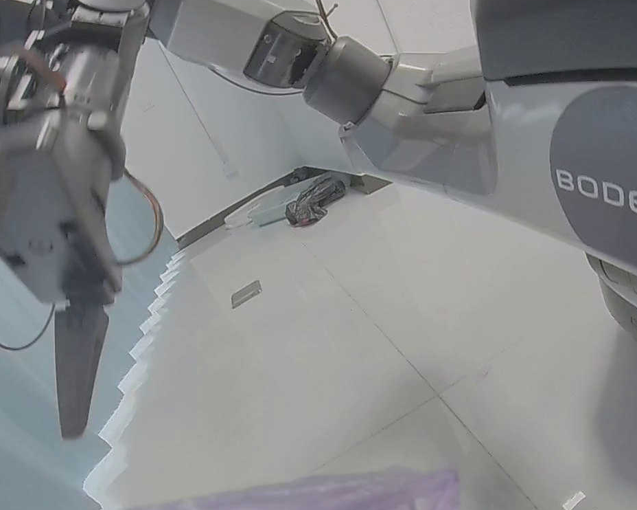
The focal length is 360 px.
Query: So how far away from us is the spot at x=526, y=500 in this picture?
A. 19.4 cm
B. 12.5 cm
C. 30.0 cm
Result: C
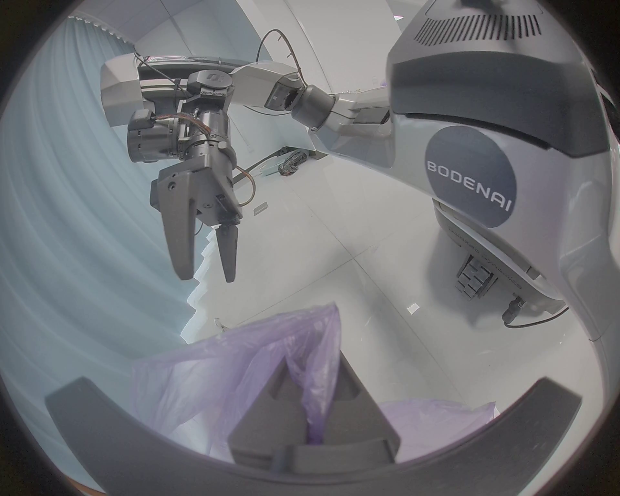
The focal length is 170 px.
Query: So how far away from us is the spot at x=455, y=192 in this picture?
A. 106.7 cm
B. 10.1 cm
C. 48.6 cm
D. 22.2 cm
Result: B
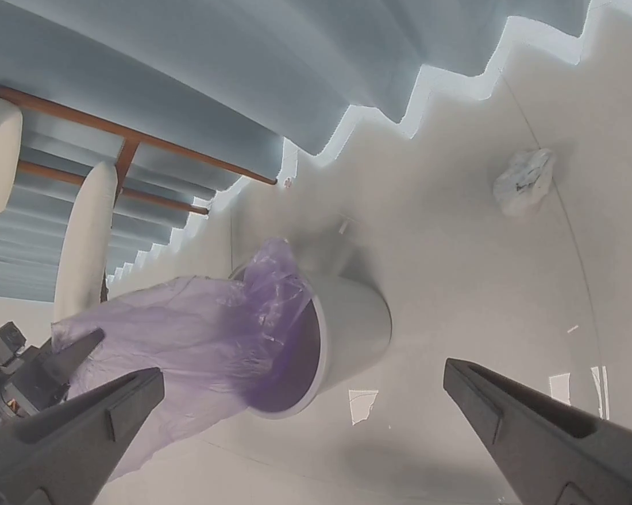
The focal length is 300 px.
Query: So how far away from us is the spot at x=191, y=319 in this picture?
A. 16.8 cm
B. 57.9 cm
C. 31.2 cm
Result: C
